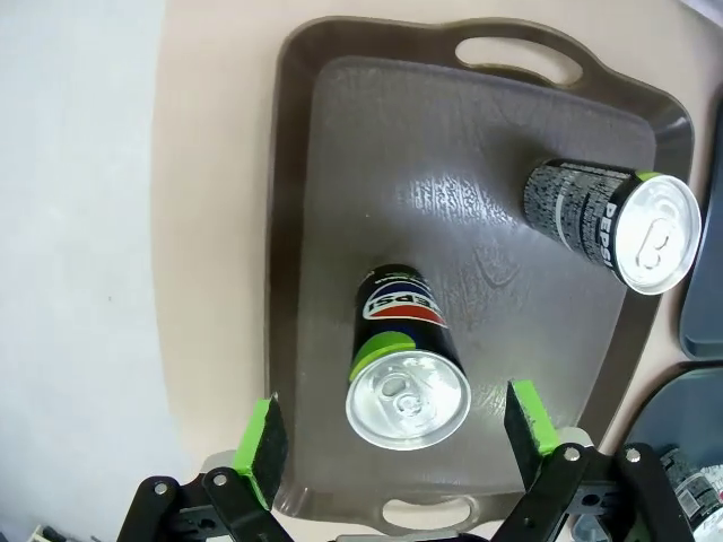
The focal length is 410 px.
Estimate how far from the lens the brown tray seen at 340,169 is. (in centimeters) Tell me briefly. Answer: 24.8 centimetres or so.
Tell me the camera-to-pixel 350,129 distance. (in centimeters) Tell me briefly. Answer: Somewhere near 24.0 centimetres.
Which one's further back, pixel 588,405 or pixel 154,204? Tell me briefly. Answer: Pixel 588,405, I'd say.
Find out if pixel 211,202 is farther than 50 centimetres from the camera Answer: Nope
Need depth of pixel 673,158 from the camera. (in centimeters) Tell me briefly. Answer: 23.2 centimetres or so.
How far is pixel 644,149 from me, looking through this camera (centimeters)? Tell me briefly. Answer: About 23.8 centimetres.
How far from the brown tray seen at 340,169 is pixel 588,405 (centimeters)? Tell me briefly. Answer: Estimated: 28.6 centimetres.
